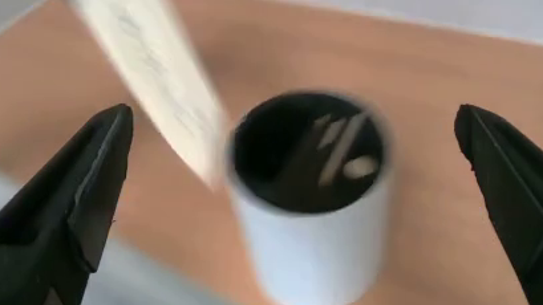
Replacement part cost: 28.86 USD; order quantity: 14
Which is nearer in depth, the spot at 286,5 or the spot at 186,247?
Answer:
The spot at 186,247
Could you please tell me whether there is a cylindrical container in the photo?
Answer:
Yes, there is a cylindrical container in the photo.
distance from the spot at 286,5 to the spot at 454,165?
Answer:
Approximately 0.500 m
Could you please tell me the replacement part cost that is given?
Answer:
The replacement part cost is 28.86 USD.
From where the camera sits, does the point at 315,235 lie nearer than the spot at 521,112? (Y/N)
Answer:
Y
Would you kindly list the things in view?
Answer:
In view are a white cylindrical container with some items inside, a pale flat strip, two black gripper fingers and a brown surface.
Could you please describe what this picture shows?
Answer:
A blurry close-up shows a white cylindrical container with a dark interior and some items inside, standing on a brown surface between two black gripper fingers, with a pale flat strip nearby.
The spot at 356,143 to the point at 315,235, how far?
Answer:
Approximately 0.093 m
